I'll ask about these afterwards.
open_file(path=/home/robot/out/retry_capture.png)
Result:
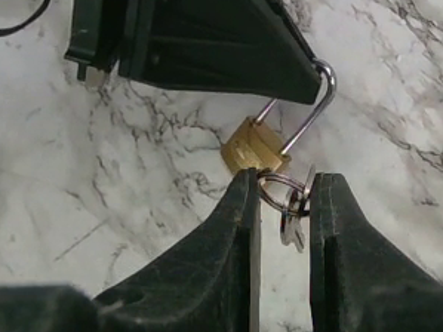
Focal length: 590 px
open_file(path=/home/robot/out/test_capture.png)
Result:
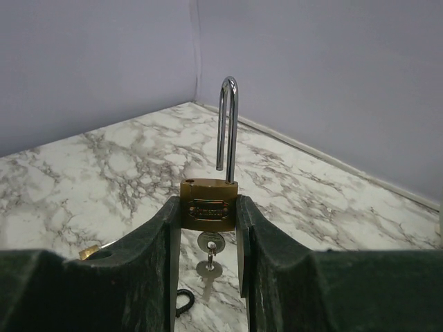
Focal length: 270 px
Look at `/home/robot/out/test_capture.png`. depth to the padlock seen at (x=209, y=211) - 14.0 cm
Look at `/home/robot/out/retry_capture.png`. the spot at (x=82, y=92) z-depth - 34.0 cm
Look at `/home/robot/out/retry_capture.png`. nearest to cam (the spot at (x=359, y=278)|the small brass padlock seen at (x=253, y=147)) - The spot at (x=359, y=278)
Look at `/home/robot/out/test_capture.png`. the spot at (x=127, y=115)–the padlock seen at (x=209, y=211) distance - 75.3 cm
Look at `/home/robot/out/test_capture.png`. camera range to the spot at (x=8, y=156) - 61.3 cm
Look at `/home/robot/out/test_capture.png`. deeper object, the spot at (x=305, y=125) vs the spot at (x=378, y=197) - The spot at (x=305, y=125)
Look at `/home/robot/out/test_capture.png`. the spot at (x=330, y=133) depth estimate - 64.3 cm
